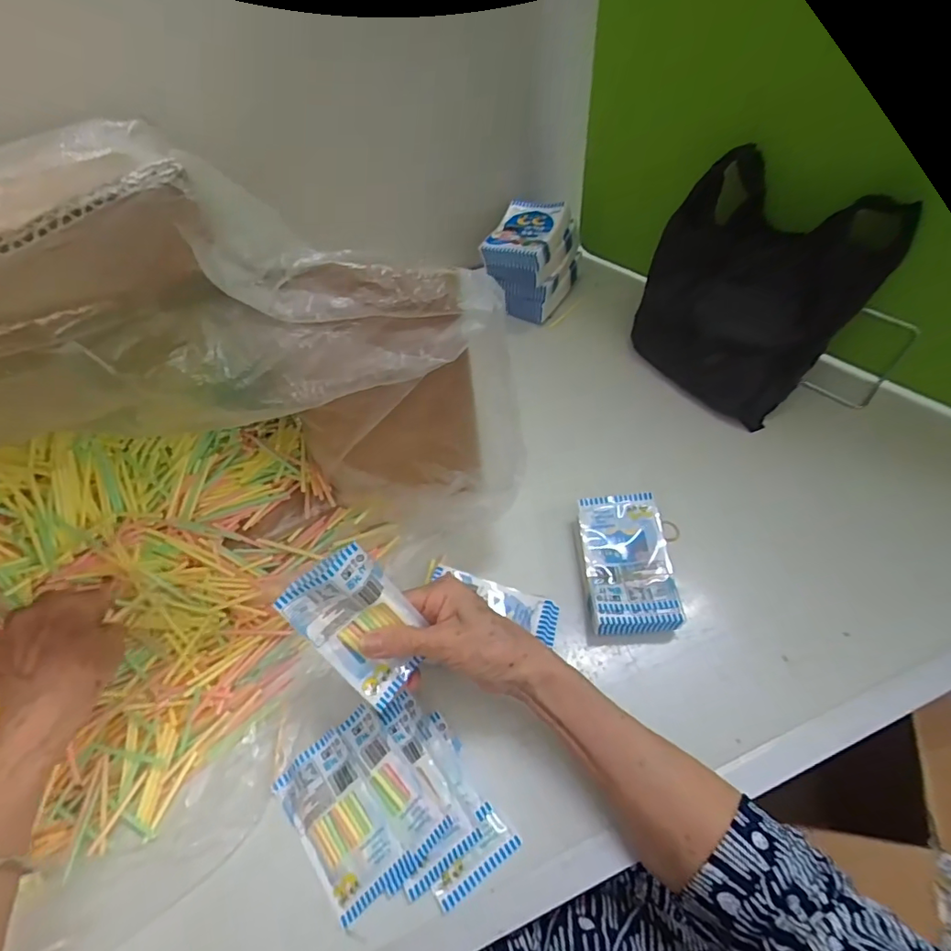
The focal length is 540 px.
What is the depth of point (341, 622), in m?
0.352
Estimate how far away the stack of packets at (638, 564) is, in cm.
46.3
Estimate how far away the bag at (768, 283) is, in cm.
52.1
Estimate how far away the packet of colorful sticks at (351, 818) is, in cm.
37.9
